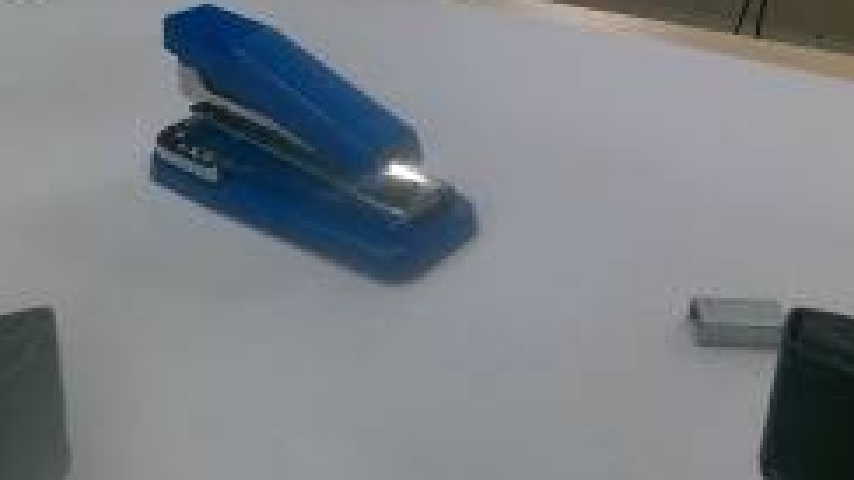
Jaw opening for the blue stapler, in metres? Tell me briefly.

0.059m, roughly.

what depth is the blue stapler at
Measure in metres. Tell me briefly.

It's roughly 0.270m from the lens.

